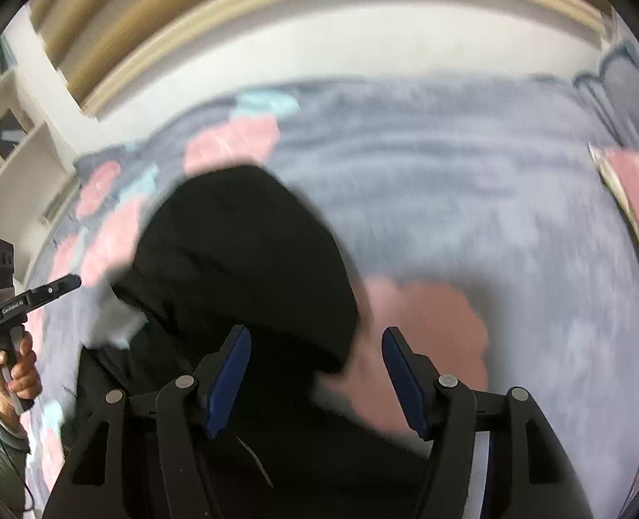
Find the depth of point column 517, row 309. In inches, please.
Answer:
Estimated at 7 in.
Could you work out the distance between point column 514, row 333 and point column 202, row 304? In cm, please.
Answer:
~27 cm
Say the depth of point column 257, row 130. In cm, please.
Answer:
Around 41 cm.
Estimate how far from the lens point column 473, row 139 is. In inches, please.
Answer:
Depth: 11 in.
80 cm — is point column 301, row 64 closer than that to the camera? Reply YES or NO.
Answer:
YES
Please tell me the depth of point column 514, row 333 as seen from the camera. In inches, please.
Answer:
Around 7 in.
